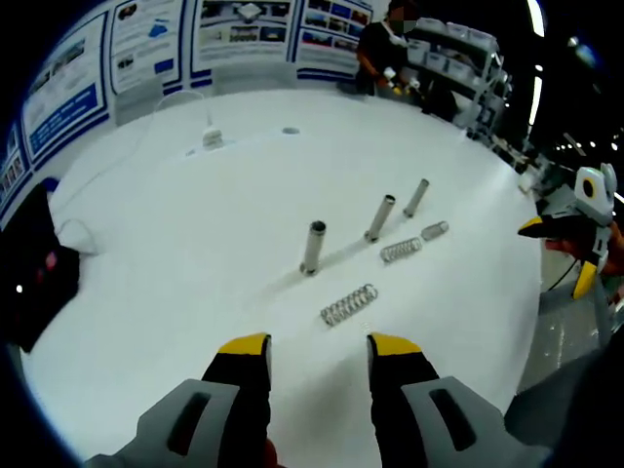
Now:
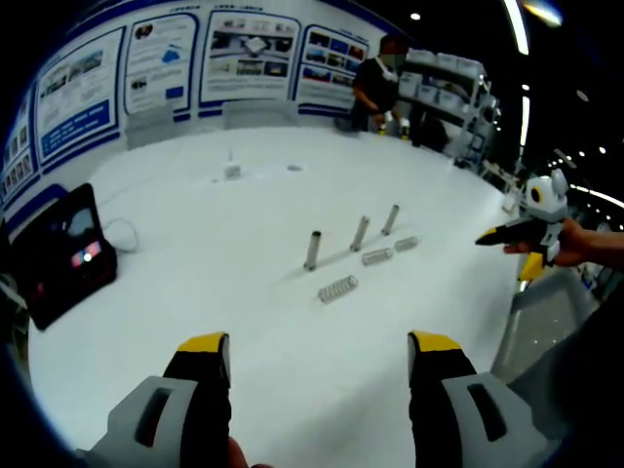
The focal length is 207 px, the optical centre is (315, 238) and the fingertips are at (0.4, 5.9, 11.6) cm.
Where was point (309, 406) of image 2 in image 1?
out of view
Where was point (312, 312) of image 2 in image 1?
[315, 339]
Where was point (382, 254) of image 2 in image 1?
[408, 247]
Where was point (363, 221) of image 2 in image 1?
[386, 201]
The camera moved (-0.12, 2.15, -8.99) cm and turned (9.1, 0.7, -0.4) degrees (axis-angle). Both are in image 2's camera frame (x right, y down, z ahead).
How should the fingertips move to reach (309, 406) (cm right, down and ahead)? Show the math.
Same point in image 1: out of view, so can't triangulate
Depth ≈ 14.1 cm
Right of the camera ≈ -0.5 cm
Down from the camera ≈ 15.0 cm
Offset = (right, down, depth) − fingertips = (-0.5, 15.0, 14.1) − (0.4, 5.9, 11.6) = (-0.9, 9.1, 2.5) cm
Would closing now pinch that exact spot? no
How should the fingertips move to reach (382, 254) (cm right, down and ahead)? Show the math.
Same point in image 1: (408, 247)
Lens distortion: small
Without the rotation = (408, 247) rotated by (-9.1, -0.7, 0.4) degrees = (407, 281)
Disparity in y = 281 − 254 = 27 px
Pixels from centre = 281 − 238 = 43 px
Depth = (focal length × move down − pixels from centre × move ahead) ÷ disparity = (207 × 2.15 − 43 × (-8.99)) ÷ 27 = (445.05 − (-386.57)) ÷ 27 = 831.62 ÷ 27 = 30.8 cm
Right of the camera ≈ 10.4 cm
Down from the camera ≈ 2.5 cm
Offset = (right, down, depth) − fingertips = (10.4, 2.5, 30.8) − (0.4, 5.9, 11.6) = (10.0, -3.4, 19.2) cm
Would closing now pinch that exact spot? no
